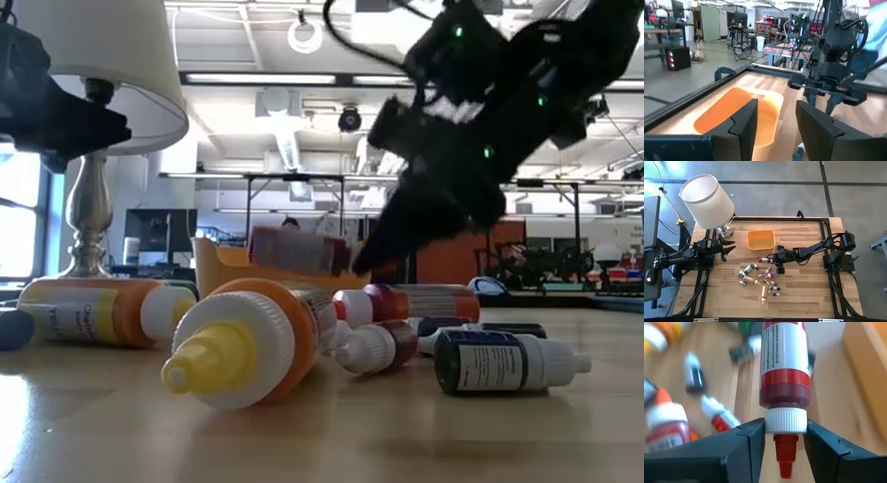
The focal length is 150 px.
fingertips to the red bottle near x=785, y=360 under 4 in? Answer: Yes.
